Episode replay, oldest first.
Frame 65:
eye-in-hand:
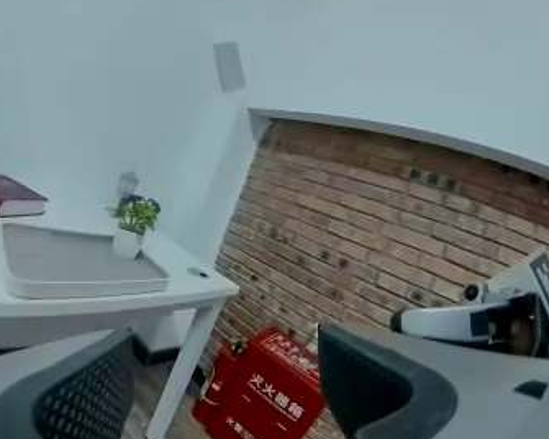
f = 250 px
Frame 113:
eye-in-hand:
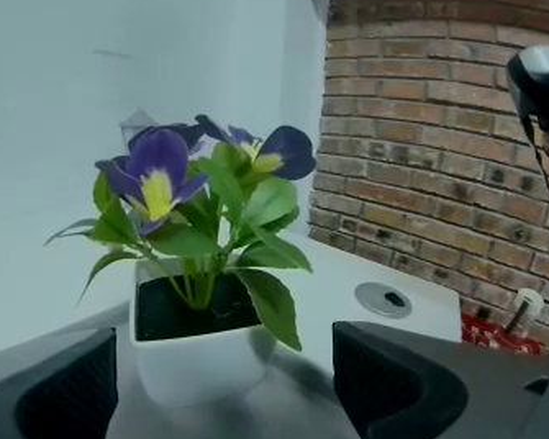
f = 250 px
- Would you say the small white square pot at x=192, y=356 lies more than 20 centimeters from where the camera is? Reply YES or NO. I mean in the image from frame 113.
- NO
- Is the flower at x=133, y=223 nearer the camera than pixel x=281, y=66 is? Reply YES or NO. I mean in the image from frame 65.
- YES
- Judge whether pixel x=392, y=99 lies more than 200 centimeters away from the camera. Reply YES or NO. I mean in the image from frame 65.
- NO
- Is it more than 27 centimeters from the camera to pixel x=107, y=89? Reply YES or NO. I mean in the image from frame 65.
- YES
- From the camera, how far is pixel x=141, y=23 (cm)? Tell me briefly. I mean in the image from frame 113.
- 36.8 centimeters, roughly.
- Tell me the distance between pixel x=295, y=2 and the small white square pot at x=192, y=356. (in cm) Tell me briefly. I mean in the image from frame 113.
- Just about 76.9 centimeters.
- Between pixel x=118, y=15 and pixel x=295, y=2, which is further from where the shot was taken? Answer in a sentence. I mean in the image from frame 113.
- My answer is pixel x=295, y=2.
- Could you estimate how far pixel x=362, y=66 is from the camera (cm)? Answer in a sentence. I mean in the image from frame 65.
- That's 85.2 centimeters.
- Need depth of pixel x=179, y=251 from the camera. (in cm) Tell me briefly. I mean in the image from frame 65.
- Looks like 75.6 centimeters.
